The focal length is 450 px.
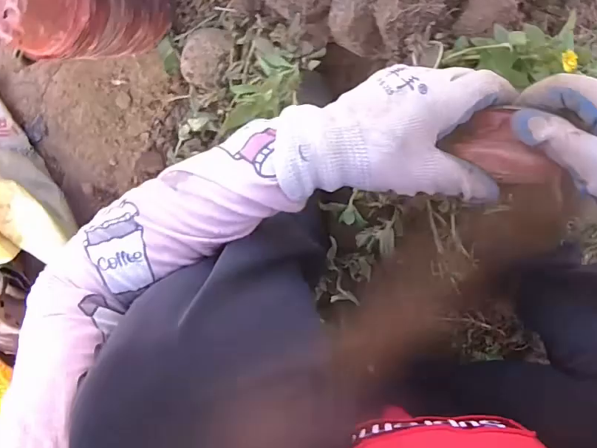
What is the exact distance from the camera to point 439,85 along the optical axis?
247mm

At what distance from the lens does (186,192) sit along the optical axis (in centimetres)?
26.9

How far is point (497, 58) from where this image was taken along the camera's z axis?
1.020 ft

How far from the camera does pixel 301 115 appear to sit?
0.27m

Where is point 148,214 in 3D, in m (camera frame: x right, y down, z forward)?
(-0.093, -0.005, 0.270)

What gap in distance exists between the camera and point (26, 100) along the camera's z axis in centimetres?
59.7

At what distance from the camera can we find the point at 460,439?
20.7 centimetres

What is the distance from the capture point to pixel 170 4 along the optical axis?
0.49m

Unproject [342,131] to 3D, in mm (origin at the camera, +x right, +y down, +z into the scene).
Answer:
(25, -52, 253)

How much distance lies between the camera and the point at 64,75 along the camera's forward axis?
572 millimetres

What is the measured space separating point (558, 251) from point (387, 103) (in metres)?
0.31

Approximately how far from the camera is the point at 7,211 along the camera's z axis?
50.9cm

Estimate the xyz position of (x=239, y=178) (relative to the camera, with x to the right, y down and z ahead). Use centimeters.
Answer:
(-3.5, -2.6, 26.3)
